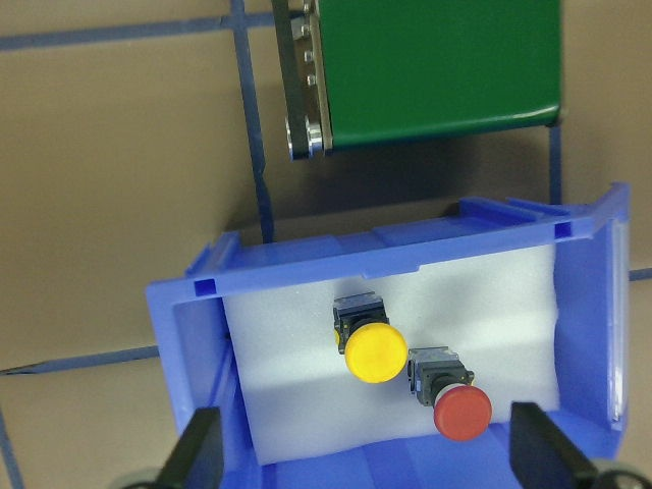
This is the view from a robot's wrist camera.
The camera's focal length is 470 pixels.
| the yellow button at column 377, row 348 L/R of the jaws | right |
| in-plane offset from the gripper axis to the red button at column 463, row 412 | right 77 mm; down 70 mm |
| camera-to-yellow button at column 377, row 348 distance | 300 mm |
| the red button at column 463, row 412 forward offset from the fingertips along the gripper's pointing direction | 146 mm |
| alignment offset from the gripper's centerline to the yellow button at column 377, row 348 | right 19 mm; down 24 mm |
